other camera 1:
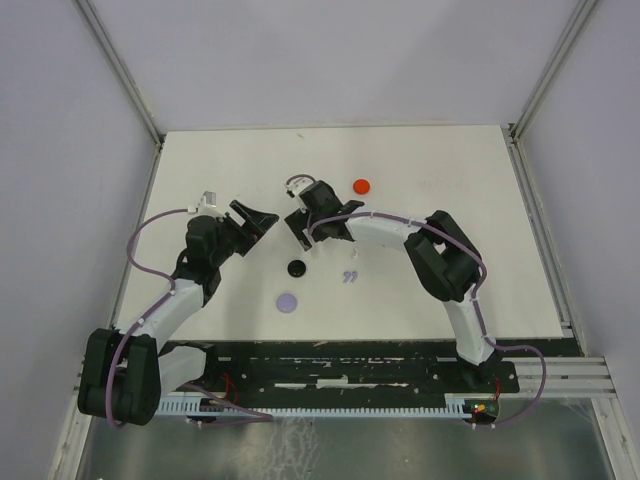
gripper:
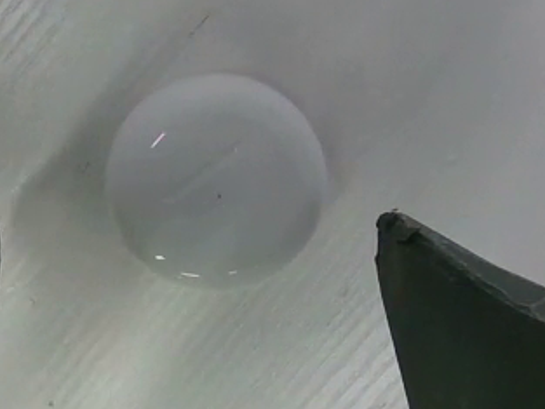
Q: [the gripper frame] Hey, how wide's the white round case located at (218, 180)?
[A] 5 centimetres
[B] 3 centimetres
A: A
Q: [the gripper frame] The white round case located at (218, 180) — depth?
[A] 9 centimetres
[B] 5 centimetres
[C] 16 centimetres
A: C
